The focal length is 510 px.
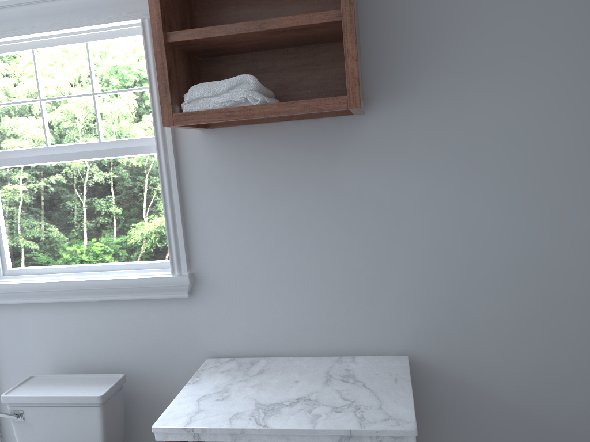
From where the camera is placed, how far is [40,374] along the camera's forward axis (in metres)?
2.32

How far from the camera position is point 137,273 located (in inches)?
85.6

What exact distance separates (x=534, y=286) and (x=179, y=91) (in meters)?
1.47

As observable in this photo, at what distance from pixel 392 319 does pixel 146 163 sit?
42.2 ft

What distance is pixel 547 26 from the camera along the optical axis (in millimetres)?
1765

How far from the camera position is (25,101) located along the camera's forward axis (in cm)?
221

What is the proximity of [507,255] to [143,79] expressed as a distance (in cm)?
1384

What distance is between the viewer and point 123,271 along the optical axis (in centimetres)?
220

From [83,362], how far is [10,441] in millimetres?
581

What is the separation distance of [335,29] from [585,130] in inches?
37.3

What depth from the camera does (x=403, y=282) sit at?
1979 mm

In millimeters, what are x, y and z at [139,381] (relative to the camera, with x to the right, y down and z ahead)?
(-680, 702, 2237)

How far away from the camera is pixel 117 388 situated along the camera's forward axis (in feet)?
6.81

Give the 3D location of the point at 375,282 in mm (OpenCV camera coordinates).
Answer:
(316, 242, 1998)

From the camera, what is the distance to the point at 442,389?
6.62 ft

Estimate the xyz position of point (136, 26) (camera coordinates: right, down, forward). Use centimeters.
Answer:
(-63, -77, 203)

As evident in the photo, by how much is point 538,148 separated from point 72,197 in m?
13.5

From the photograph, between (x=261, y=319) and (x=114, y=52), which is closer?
(x=261, y=319)

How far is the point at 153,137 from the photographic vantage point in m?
2.13

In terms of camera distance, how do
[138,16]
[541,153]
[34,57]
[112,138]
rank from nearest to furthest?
[541,153]
[138,16]
[34,57]
[112,138]

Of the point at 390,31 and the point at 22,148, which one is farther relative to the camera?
the point at 22,148

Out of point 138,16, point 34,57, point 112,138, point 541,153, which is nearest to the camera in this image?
point 541,153

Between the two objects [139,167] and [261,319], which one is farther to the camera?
[139,167]
